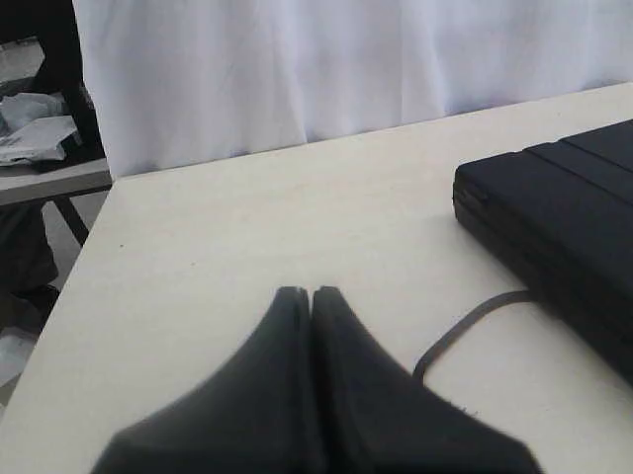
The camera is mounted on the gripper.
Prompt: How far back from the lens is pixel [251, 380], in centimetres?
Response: 7.4 cm.

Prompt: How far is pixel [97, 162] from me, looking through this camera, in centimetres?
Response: 72.6 cm.

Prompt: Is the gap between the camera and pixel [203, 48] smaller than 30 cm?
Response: No.

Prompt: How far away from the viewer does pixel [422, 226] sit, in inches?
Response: 18.3 in.

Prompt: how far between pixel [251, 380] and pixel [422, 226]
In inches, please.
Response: 16.0 in.

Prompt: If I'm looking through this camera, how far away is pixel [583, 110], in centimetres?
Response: 61.7 cm.

